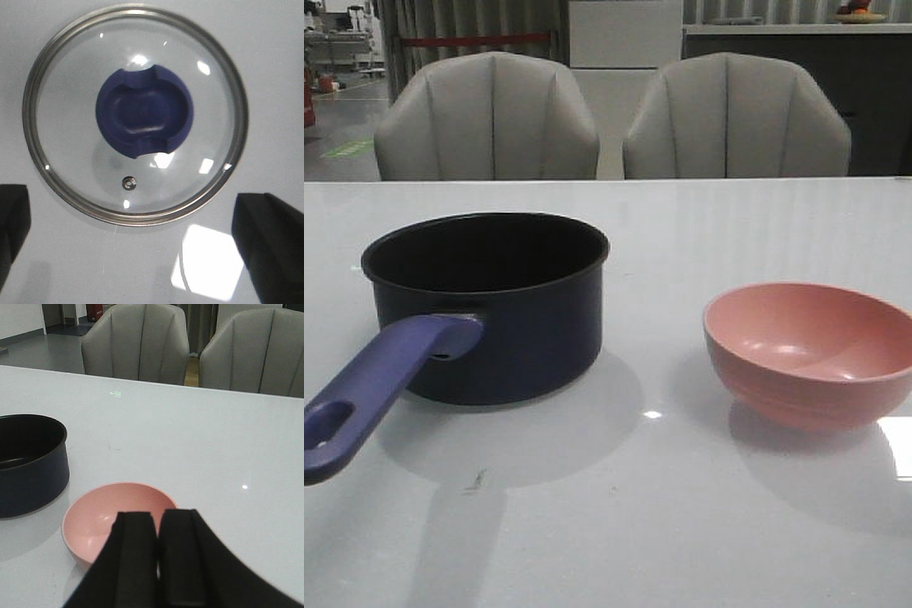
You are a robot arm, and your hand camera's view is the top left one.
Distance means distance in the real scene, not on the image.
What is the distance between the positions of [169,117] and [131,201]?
8.6 centimetres

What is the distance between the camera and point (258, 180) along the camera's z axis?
261mm

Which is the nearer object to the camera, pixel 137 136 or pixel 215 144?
pixel 137 136

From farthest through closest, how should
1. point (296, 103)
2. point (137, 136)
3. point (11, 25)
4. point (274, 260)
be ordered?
point (296, 103) → point (11, 25) → point (137, 136) → point (274, 260)

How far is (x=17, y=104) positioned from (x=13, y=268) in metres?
0.127

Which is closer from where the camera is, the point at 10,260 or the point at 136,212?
the point at 10,260

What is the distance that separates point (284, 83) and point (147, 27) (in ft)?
0.393

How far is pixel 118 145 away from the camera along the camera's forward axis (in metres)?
0.188

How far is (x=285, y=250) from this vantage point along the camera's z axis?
8.1 cm

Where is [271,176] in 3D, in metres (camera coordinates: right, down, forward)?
(0.097, 0.020, 0.262)

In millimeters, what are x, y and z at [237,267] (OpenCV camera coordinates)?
(69, 94, 264)

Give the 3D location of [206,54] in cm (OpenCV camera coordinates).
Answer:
(4.4, -7.9, 25.1)

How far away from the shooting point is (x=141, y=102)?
19.5 centimetres

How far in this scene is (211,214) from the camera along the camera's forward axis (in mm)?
259

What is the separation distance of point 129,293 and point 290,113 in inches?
7.69

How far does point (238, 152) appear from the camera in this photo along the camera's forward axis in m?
0.252

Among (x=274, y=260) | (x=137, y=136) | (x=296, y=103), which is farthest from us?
(x=296, y=103)

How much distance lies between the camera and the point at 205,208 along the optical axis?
0.847 ft

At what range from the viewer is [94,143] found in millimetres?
245

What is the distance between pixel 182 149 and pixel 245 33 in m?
0.107

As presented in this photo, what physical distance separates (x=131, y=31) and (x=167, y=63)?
0.125 ft

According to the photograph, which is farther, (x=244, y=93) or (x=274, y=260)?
(x=244, y=93)

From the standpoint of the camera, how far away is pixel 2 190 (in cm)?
9.5
